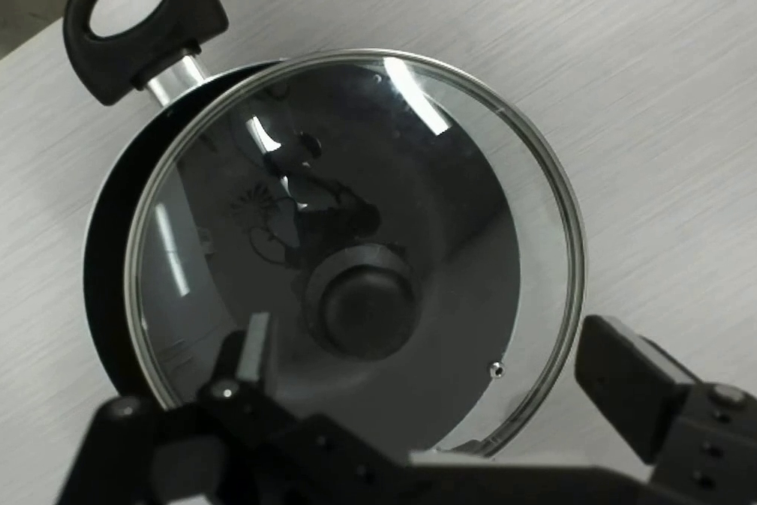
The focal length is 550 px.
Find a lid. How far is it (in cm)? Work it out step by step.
Pixel: (355, 208)
Edge pixels: (142, 198), (582, 292)
Apparent span = sqrt((582 - 142)^2 + (292 - 198)^2) = 450 px
True span ≈ 23.3 cm
Distance from the camera = focal length * true span / apparent span = 550 * 23.3 / 450 = 28.5 cm
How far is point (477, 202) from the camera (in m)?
0.29
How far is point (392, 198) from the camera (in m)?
0.29
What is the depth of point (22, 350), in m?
0.42
